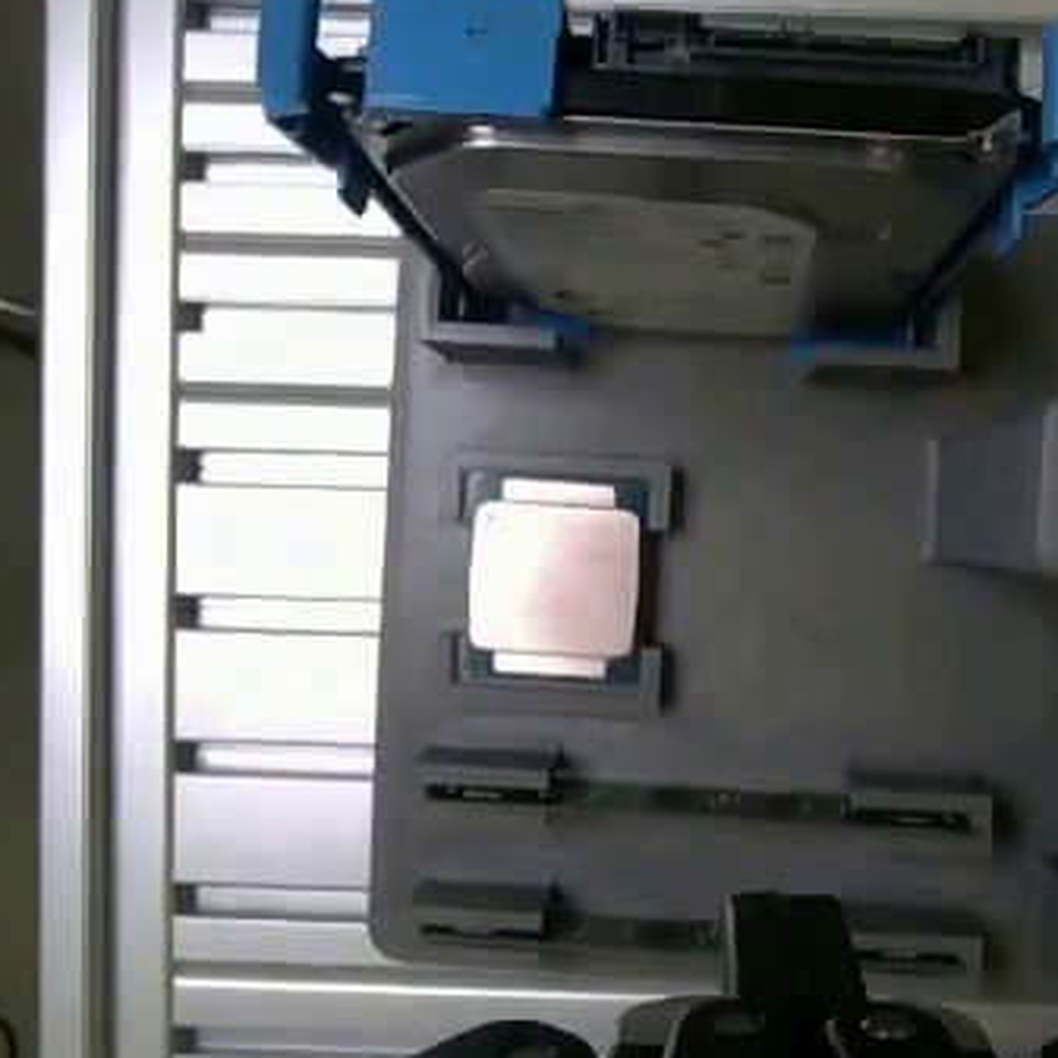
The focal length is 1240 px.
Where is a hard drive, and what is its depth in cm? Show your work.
Location: (659, 171)
Edge pixels: (289, 135), (1052, 195)
Size in pixels = √((1052 - 289)² + (195 - 135)²) = 765 px
Physical size ≈ 11.4 cm
Distance from the camera = focal length × physical size / size in pixels = 1240 × 11.4 / 765 = 18.5 cm
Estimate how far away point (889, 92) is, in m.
0.17
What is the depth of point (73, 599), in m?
0.34
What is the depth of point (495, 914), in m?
0.31
